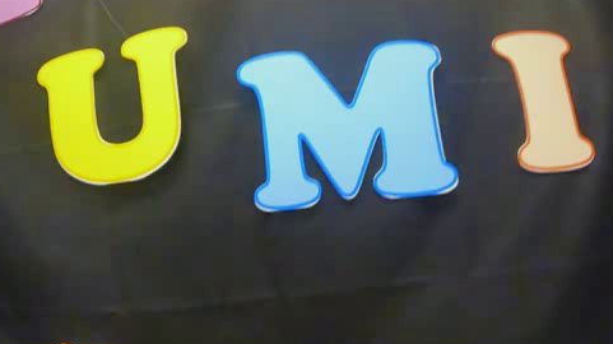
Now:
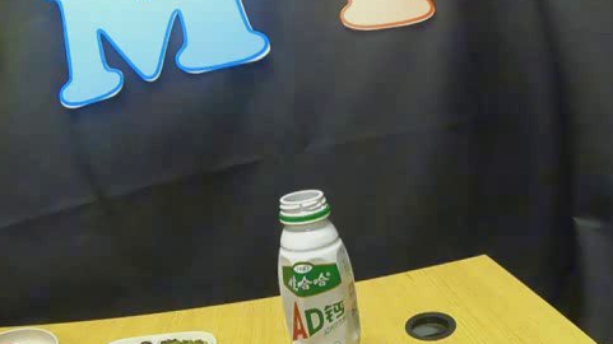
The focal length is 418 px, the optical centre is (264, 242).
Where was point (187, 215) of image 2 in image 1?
[360, 319]
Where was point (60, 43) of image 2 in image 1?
[257, 139]
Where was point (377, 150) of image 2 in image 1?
[523, 278]
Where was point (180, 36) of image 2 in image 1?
[380, 157]
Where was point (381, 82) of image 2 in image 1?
[539, 219]
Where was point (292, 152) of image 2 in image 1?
[458, 276]
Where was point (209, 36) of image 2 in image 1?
[407, 161]
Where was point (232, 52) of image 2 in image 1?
[426, 183]
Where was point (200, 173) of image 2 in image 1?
[379, 286]
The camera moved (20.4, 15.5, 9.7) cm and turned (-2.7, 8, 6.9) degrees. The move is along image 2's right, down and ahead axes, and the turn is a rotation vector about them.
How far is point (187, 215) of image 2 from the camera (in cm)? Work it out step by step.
Same point in image 1: (360, 319)
Lens distortion: too large to triangulate
Depth ≈ 64.4 cm
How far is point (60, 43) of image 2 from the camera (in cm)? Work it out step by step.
Same point in image 1: (257, 139)
Lens distortion: too large to triangulate
Depth ≈ 54.4 cm
